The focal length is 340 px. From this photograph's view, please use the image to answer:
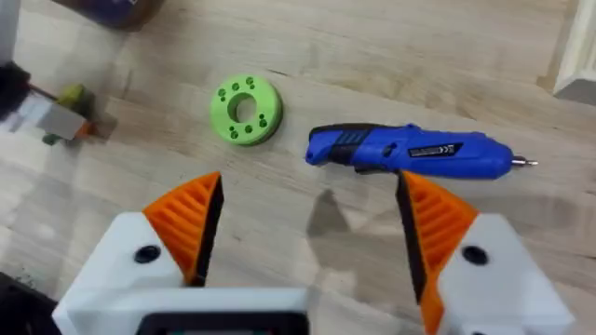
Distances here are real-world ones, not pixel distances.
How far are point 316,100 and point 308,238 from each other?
0.539 ft

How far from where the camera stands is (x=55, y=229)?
1.569 feet

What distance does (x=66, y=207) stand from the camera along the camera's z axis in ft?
1.570

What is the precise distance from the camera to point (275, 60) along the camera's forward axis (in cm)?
43.3

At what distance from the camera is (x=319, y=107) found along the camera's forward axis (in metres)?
0.410

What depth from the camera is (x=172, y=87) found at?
463 mm

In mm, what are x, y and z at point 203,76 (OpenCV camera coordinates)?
(-132, -114, 454)

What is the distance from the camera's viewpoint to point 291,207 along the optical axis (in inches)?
15.84

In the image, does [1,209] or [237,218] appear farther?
[1,209]

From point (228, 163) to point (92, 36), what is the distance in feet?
0.987

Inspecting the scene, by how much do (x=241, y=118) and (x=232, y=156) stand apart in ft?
0.163

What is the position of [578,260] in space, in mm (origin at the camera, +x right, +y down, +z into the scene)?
(267, 95, 329)

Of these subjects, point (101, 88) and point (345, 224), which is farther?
point (101, 88)

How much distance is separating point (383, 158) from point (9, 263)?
1.781ft

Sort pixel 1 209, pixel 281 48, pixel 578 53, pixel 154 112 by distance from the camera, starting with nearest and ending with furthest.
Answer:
pixel 578 53 → pixel 281 48 → pixel 154 112 → pixel 1 209

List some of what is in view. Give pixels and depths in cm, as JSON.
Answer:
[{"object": "screwdriver", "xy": [410, 151], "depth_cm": 33.8}, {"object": "disc", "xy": [247, 108], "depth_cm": 43.0}]

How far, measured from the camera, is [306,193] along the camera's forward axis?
1.313 feet

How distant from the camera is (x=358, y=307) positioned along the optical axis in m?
0.370
